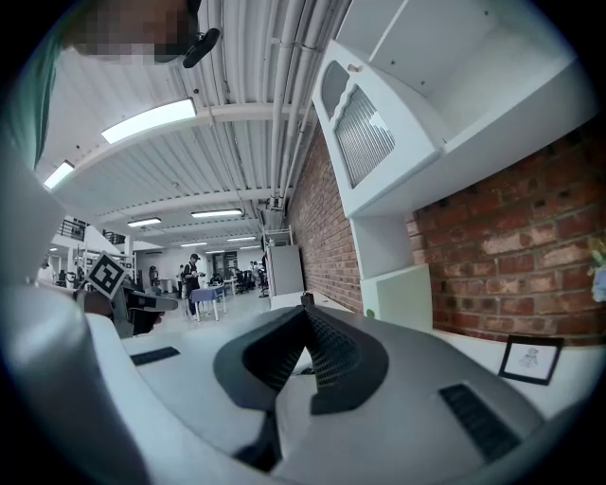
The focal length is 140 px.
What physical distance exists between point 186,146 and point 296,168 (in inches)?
70.94

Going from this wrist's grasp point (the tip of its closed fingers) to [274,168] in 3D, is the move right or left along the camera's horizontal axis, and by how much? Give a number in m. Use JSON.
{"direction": "left", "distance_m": 0.440}

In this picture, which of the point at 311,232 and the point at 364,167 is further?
the point at 311,232

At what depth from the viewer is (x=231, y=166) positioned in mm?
2303

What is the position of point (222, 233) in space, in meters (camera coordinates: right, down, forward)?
(-2.836, -0.155, 4.623)

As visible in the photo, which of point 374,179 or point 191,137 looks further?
point 191,137

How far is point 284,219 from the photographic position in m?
4.450

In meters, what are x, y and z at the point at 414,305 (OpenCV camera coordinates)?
(0.328, 0.201, 0.340)

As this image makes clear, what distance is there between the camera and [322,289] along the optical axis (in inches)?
68.86

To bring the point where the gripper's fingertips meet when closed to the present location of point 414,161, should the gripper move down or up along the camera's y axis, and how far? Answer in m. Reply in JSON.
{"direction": "up", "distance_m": 0.180}

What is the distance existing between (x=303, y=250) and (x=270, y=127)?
203.0 cm

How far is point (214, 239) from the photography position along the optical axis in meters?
4.584

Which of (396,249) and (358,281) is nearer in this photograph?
(396,249)

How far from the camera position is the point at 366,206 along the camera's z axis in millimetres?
355

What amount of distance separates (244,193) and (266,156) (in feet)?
4.147

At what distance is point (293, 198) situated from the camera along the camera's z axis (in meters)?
3.083

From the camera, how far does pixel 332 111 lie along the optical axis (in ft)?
1.321

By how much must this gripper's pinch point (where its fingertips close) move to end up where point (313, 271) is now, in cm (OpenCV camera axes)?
(15.4, 43.8, 194.9)

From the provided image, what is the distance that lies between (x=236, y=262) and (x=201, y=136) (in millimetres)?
4330

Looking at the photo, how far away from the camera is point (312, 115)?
125.1 centimetres

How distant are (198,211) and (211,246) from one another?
1.771m

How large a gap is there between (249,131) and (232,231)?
12.159 feet

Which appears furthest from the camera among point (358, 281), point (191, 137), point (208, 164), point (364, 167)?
point (208, 164)

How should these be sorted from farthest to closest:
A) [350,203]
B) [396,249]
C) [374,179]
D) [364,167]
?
[396,249] > [350,203] > [364,167] > [374,179]

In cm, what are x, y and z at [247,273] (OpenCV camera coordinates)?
(-206.8, 130.1, 497.1)

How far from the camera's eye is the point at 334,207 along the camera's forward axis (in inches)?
47.94

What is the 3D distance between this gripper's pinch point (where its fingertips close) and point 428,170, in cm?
29.8
